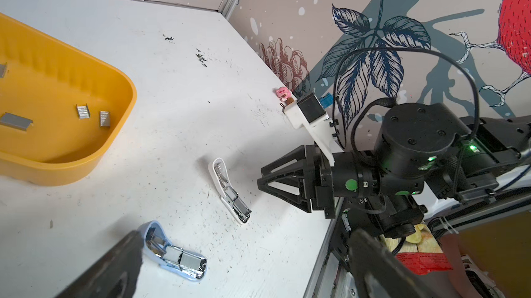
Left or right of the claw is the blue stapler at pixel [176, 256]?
left
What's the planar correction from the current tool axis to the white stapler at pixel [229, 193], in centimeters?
2.4 centimeters left, then 16.8 centimeters down
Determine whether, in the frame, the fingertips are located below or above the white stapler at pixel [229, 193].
below
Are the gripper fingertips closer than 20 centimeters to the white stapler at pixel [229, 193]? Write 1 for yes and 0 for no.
0
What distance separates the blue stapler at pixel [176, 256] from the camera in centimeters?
25.4 centimeters
